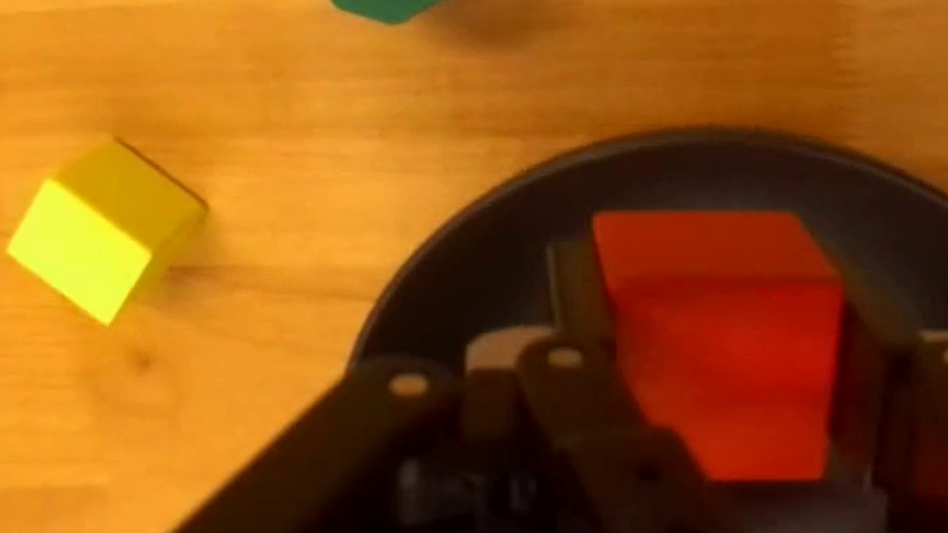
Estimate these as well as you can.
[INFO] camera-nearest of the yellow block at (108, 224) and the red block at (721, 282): The red block.
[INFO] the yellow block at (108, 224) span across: 0.038 m.
